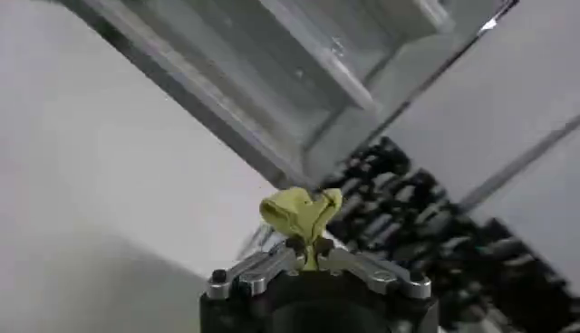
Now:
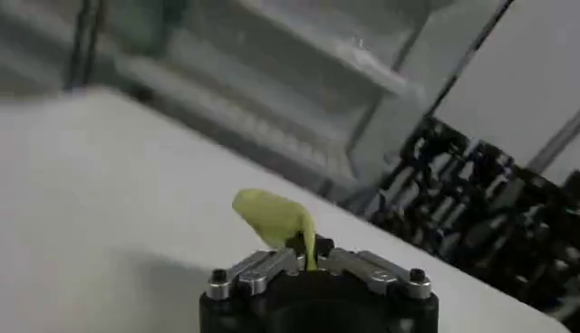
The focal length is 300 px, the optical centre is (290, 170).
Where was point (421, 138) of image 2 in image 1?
[373, 154]
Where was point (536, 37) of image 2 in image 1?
[487, 92]
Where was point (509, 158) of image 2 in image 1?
[443, 190]
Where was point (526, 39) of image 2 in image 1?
[479, 92]
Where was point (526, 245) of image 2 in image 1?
[441, 272]
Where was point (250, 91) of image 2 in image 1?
[223, 69]
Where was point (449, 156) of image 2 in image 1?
[392, 175]
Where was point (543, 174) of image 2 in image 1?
[468, 214]
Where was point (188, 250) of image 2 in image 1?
[112, 175]
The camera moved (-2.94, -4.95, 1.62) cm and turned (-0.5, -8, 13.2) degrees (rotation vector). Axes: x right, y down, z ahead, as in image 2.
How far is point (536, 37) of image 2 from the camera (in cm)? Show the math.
Same point in image 1: (487, 92)
Lens distortion: small
Corrected for the turn = (487, 92) rotated by (0.5, 8, -13.2) degrees = (527, 28)
Parallax in x = 527 − 536 = -9 px, too small to triangulate
Estimated depth ≈ 143.1 cm
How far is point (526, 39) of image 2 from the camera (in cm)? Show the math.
Same point in image 1: (479, 92)
Lens distortion: small
Corrected for the turn = (479, 92) rotated by (0.5, 8, -13.2) degrees = (517, 30)
Parallax in x = 517 − 526 = -9 px, too small to triangulate
Estimated depth ≈ 143.3 cm
